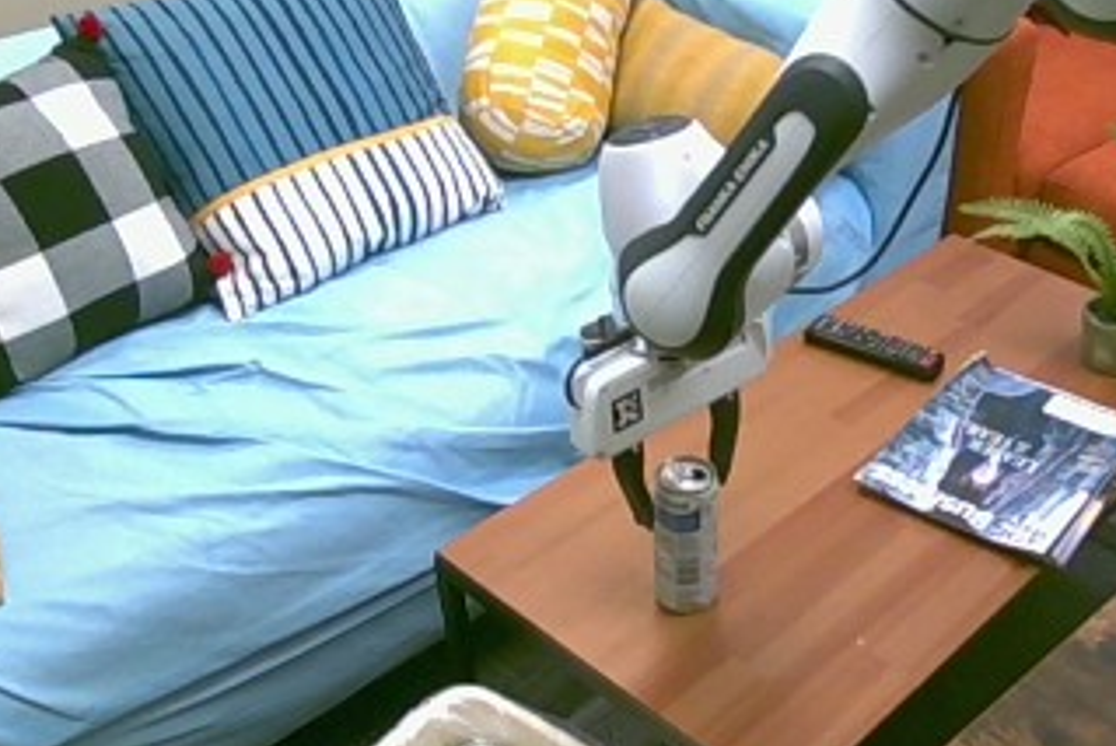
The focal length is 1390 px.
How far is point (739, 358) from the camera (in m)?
1.191
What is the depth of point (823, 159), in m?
0.869
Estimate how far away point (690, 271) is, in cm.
93.9
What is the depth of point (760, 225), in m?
0.904
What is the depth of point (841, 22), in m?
0.855
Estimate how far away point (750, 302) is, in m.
0.969
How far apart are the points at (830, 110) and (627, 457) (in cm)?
40.0
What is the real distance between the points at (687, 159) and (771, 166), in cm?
15.7
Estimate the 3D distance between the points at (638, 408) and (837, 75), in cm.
37.2
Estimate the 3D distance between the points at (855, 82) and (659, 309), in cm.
21.0
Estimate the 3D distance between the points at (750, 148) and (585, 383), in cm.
28.5
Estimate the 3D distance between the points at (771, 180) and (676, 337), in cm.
13.8
